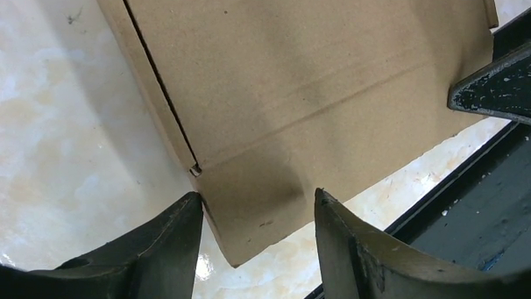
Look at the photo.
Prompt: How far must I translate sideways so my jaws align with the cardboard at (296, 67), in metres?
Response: right: 0.016

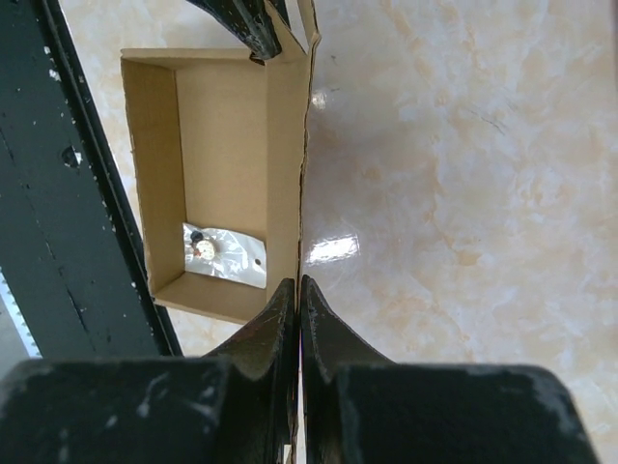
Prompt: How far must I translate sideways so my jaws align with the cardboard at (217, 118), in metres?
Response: left: 0.065

